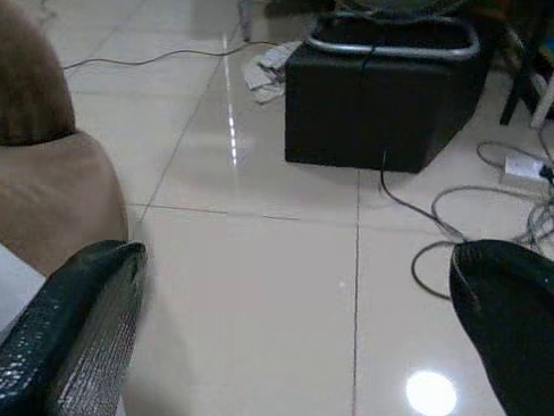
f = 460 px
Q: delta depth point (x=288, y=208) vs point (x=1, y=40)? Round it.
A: 44 centimetres
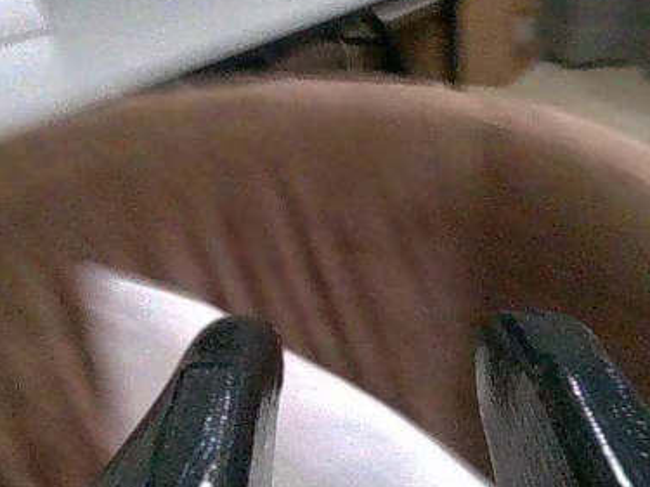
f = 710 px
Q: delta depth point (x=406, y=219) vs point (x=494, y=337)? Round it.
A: 44 centimetres
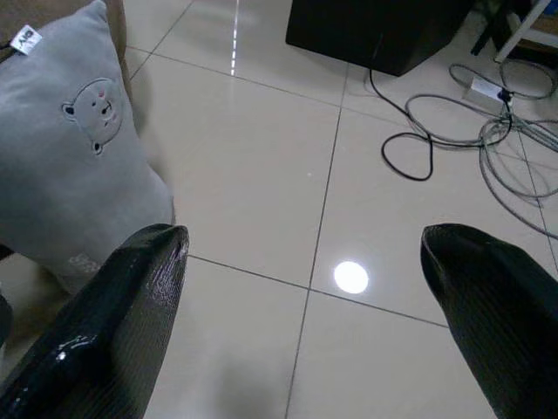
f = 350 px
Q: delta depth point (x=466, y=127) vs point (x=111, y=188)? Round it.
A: 53 centimetres
